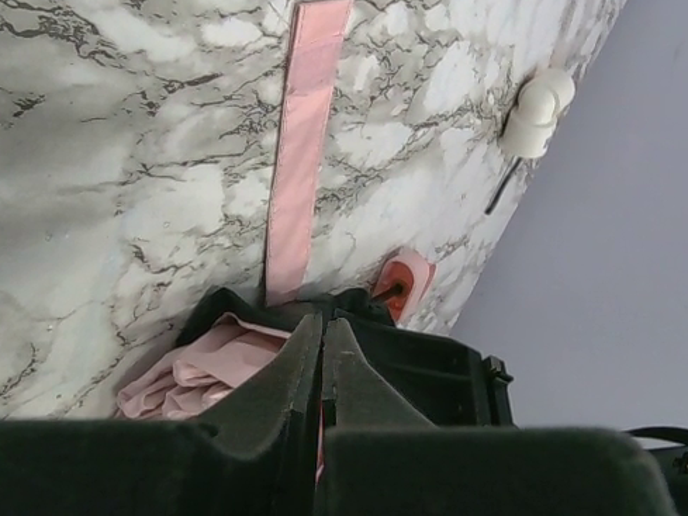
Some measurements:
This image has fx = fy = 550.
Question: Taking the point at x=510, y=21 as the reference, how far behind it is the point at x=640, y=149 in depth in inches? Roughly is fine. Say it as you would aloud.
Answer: twelve inches

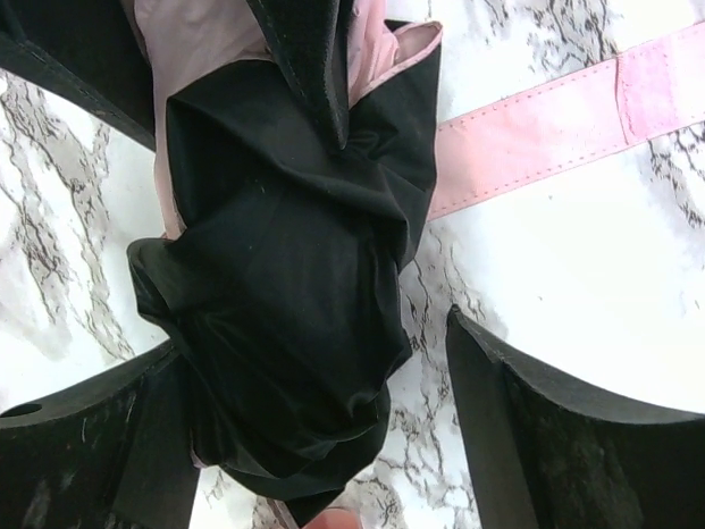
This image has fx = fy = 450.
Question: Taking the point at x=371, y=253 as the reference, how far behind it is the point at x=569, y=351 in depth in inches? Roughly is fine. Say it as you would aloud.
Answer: two inches

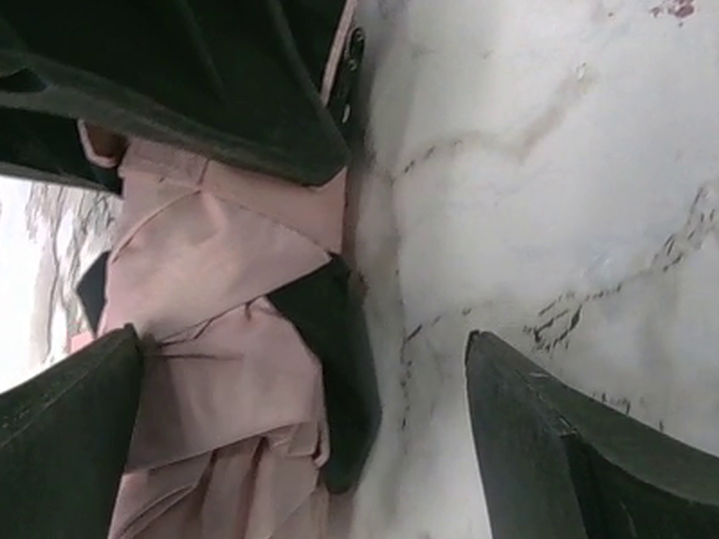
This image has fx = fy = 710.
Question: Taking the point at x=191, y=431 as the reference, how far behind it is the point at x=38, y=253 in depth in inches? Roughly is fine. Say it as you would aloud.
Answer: seven inches

